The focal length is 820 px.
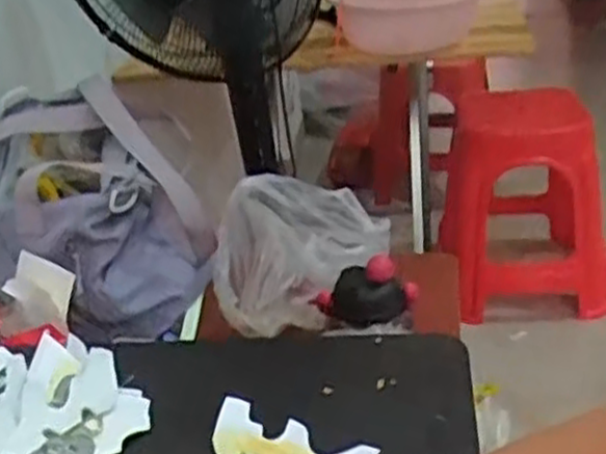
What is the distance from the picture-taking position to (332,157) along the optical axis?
2.59 metres

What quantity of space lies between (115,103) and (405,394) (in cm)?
53.1

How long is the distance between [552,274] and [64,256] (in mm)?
1350

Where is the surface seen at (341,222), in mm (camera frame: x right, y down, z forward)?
(51, -6, 1079)

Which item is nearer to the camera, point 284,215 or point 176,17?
point 284,215

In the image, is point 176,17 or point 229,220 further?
point 176,17

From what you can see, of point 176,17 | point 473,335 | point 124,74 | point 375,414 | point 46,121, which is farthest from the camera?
point 473,335

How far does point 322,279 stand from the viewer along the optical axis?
107.4 cm

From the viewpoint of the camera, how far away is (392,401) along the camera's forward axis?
0.66 m

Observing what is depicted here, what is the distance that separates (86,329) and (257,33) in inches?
21.39

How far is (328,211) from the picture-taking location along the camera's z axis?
1078mm

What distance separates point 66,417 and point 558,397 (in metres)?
1.41

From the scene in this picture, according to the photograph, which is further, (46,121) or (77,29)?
(77,29)

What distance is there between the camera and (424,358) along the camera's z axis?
0.67 m

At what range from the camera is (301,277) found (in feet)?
3.42

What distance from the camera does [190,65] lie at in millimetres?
1250

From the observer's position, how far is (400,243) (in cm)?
225.6

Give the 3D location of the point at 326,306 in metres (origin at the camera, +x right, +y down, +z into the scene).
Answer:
(0.029, 0.097, 0.990)

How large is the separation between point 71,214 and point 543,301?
1384mm

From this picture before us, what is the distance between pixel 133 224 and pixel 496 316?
1.15 meters

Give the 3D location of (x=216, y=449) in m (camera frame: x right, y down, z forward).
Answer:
(-0.066, 0.169, 0.623)

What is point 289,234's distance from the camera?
3.477ft

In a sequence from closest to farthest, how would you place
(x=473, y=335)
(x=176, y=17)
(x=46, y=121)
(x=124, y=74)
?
(x=46, y=121) → (x=176, y=17) → (x=124, y=74) → (x=473, y=335)
